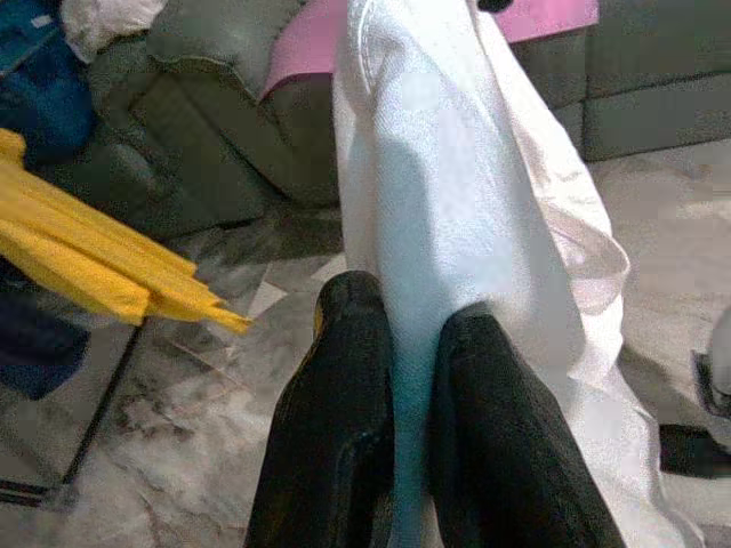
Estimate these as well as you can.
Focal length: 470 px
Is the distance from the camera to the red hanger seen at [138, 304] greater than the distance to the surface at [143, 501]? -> This photo doesn't show any red hanger.
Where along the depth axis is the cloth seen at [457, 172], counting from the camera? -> about 8.9 centimetres
